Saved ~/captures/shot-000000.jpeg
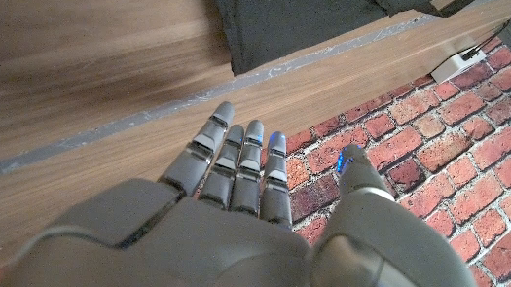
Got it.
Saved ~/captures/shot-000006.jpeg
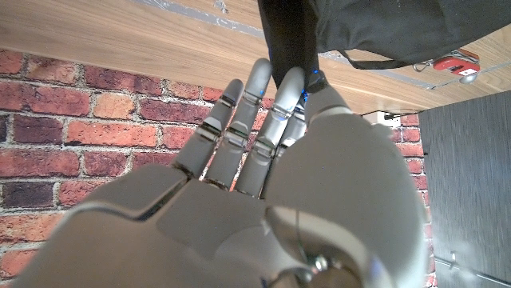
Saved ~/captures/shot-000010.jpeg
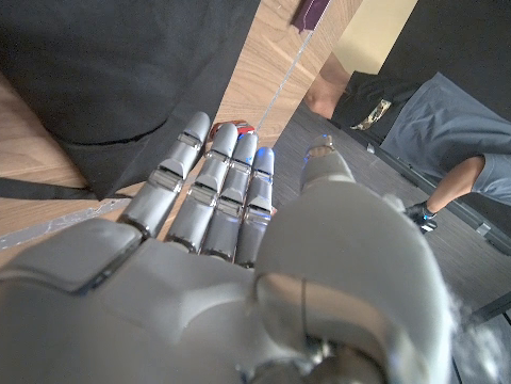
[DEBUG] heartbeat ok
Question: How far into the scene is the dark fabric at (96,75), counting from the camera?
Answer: 17.4 cm

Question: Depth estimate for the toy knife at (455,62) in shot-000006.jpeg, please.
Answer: 34.6 cm

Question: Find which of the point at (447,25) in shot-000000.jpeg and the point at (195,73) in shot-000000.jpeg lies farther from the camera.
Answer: The point at (447,25) in shot-000000.jpeg

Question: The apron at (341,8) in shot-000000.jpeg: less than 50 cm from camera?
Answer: Yes

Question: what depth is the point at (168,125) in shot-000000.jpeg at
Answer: 25.5 cm

